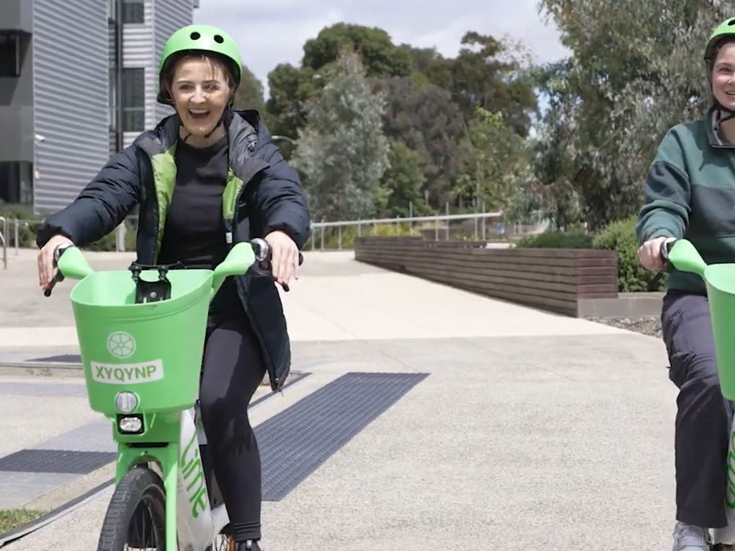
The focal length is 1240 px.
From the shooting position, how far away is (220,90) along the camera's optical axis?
11.9ft

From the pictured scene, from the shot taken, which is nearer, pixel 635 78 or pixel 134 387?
pixel 134 387

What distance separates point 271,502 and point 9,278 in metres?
18.9

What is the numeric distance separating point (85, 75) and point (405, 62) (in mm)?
36053

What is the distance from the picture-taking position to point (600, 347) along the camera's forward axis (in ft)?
38.1

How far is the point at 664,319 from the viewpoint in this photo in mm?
3690

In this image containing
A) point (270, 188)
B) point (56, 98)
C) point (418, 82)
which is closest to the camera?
point (270, 188)

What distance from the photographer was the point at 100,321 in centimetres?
289

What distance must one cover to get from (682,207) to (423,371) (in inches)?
263

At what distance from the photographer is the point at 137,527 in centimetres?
305

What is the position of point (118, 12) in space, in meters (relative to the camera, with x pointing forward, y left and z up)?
(50.17, 9.98, 10.56)

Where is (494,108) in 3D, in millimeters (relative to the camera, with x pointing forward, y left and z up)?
(77697, -7939, 10463)

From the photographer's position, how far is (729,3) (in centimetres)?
1885

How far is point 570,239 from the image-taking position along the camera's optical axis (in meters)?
19.2

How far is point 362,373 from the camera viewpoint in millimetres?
10059

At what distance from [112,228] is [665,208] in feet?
5.22

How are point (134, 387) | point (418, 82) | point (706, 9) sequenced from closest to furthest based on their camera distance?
point (134, 387)
point (706, 9)
point (418, 82)

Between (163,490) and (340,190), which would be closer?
(163,490)

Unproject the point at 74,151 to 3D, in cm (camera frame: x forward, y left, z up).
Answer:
(4423, 1034, 438)

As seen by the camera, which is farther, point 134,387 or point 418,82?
point 418,82

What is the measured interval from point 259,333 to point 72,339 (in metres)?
10.2

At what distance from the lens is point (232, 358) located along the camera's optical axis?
3.54m

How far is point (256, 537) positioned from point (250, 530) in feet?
0.13
